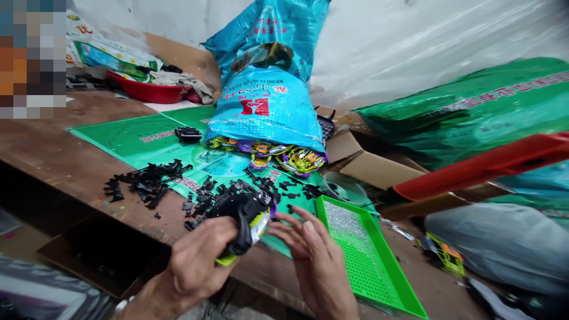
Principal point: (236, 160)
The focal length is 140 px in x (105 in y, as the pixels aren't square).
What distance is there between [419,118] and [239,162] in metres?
0.597

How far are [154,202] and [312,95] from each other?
0.832m

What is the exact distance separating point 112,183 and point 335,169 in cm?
66.8

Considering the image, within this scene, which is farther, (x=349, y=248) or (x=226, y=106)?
(x=226, y=106)

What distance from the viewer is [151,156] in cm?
41.4

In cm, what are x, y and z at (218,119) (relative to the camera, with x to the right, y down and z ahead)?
(-6.6, -19.5, 50.1)

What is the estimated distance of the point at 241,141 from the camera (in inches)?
18.66

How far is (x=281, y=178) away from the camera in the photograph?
0.477m

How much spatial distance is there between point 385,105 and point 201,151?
2.179ft

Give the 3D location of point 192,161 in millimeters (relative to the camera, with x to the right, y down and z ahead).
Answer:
(-139, 5, 434)

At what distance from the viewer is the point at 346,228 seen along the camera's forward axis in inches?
14.26

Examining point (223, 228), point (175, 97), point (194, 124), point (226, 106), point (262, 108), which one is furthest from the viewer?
point (175, 97)

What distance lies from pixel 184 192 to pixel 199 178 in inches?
2.49

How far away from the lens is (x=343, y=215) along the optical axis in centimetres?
39.6

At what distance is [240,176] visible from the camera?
1.423 feet

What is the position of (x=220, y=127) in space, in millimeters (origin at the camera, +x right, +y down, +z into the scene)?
(-54, -146, 467)

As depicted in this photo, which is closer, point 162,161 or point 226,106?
point 162,161

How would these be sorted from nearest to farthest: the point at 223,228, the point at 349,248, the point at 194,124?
the point at 223,228 < the point at 349,248 < the point at 194,124

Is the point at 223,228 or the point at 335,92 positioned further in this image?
the point at 335,92

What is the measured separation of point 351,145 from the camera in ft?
1.635

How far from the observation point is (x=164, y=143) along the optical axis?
47.6 centimetres

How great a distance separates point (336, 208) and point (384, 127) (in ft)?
1.470

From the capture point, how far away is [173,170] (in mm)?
357
